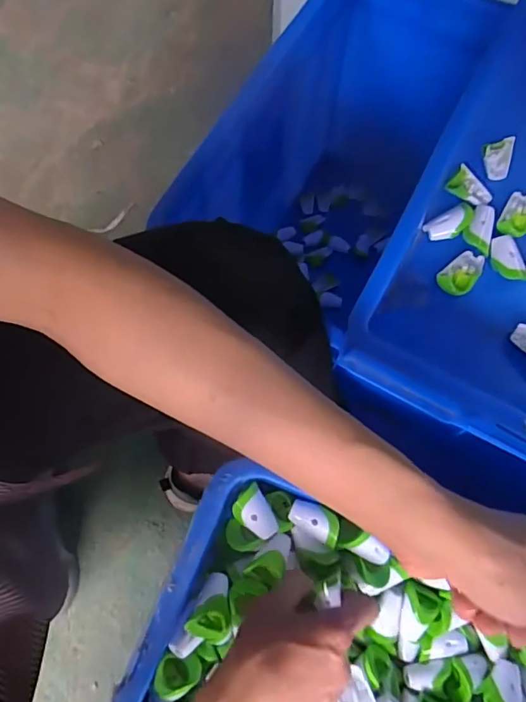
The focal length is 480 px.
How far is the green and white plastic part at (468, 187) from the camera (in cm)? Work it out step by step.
Edge pixels: (456, 168), (490, 202)
Physical size ≈ 4.7 cm
Size in pixels = sqrt((490 - 456)^2 + (202 - 168)^2) = 48 px
Depth = focal length * physical size / size in pixels = 480 * 4.7 / 48 = 47.0 cm
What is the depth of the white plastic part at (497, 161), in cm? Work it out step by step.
Edge pixels: (505, 137), (496, 181)
Physical size ≈ 4.5 cm
Size in pixels = sqrt((505 - 496)^2 + (181 - 137)^2) = 45 px
Depth = focal length * physical size / size in pixels = 480 * 4.5 / 45 = 48.0 cm
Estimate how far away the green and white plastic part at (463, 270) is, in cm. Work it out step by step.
Edge pixels: (443, 292), (484, 256)
Physical size ≈ 4.9 cm
Size in pixels = sqrt((484 - 443)^2 + (292 - 256)^2) = 55 px
Depth = focal length * physical size / size in pixels = 480 * 4.9 / 55 = 42.8 cm
